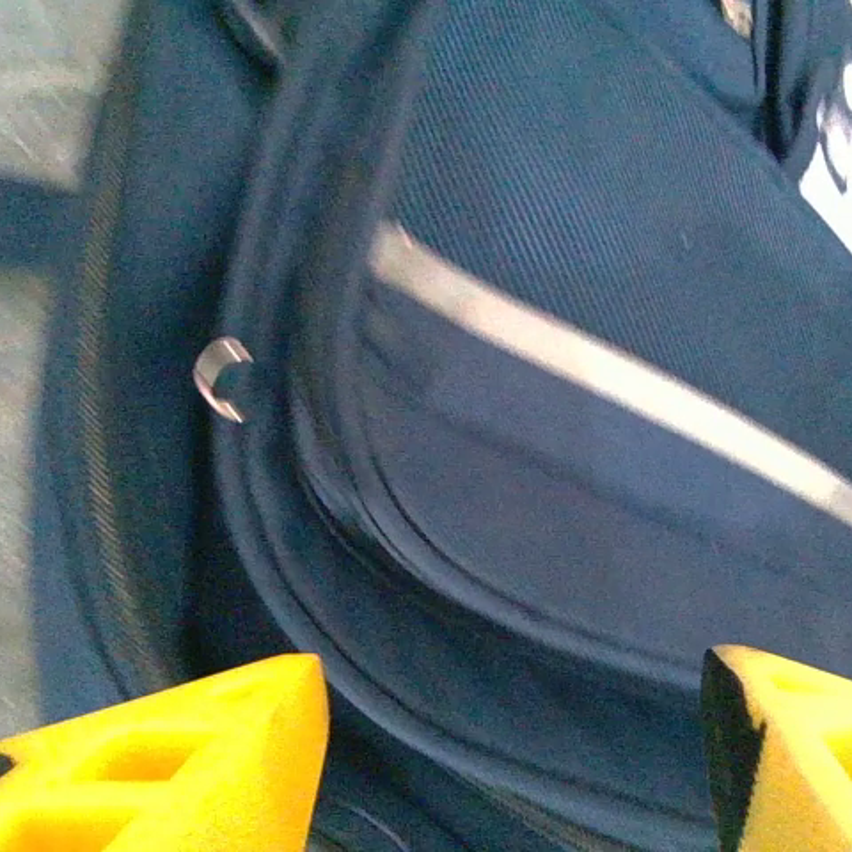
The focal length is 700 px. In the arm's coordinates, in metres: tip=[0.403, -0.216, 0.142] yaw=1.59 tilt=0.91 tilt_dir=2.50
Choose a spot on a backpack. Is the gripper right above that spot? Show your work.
Backpack: pixel (489, 332)
Going straight down, the gripper lands at: (368, 661)
Offset right in the image ≈ 0.020 m
Offset up in the image ≈ 0.065 m
Image right, in the arm's axes = (cos(yaw), sin(yaw)) = (cos(1.59), sin(1.59)) = (-0.019, 1.000)
Image up, in the arm's axes = (-sin(yaw), cos(yaw)) = (-1.000, -0.019)
Move = offset right × image right + offset up × image up = 0.020 × (-0.019, 1.000) + 0.065 × (-1.000, -0.019) = (-0.065, 0.019) m
Target = tip + move = (0.403, -0.216) + (-0.065, 0.019) = (0.338, -0.197) m
Length of the move = √((-0.065)² + 0.019²) = 0.068 m
Lined up (within 0.02 m)? 0.068 ≥ 0.02, so no
